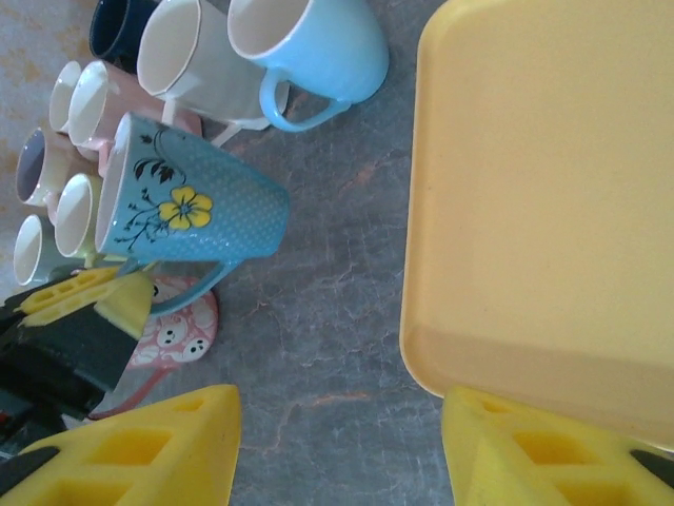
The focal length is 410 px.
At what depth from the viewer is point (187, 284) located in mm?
392

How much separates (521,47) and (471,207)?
106 millimetres

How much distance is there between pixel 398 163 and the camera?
30.8 centimetres

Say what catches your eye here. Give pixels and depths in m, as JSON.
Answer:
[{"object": "pink mug", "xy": [174, 332], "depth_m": 0.359}]

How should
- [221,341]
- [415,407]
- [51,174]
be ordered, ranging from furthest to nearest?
[51,174]
[221,341]
[415,407]

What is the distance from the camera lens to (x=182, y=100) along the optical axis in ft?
1.04

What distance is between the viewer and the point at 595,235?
224 mm

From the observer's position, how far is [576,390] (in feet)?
0.72

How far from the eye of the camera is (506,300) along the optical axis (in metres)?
0.25

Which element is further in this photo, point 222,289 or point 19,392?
point 222,289

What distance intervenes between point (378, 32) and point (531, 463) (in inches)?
12.07

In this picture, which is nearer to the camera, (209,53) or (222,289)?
(209,53)

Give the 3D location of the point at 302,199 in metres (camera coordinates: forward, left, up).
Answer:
(0.361, 0.034, 0.044)

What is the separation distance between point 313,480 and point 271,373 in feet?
0.30

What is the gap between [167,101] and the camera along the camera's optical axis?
1.041 ft

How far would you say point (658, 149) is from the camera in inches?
8.38

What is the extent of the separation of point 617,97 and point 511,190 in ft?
0.24

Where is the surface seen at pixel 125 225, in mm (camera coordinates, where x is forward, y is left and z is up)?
(206, 108, 12)
